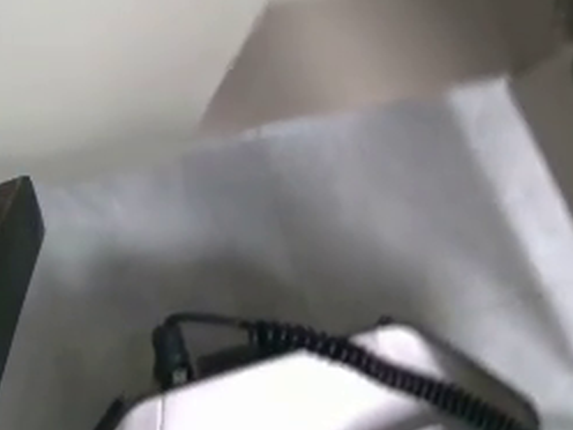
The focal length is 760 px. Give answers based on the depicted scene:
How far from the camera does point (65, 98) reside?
44.0 cm

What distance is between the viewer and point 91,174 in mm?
675

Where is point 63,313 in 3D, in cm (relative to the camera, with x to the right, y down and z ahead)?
(-22.3, 9.8, 74.7)

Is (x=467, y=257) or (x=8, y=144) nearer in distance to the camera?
(x=8, y=144)

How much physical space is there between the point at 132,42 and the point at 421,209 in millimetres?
546

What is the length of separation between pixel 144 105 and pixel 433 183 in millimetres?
465

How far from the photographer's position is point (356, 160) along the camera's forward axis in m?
0.850

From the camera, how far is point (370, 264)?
0.849m

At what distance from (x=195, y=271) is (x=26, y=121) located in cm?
35.4

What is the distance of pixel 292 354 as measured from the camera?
1.875 ft

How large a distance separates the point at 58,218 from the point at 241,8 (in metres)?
0.434

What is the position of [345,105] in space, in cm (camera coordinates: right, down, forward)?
(5.8, -10.9, 75.0)

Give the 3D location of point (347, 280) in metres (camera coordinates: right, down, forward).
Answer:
(0.068, 0.073, 0.841)

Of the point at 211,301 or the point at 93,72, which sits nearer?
the point at 93,72

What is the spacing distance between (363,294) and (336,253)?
0.057 meters

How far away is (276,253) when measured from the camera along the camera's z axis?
32.15 inches

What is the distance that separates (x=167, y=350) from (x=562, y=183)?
44.4cm

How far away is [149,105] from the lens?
500 mm

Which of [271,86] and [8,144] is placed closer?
[8,144]

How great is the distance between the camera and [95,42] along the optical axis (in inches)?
14.51

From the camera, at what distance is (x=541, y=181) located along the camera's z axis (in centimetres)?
92.2
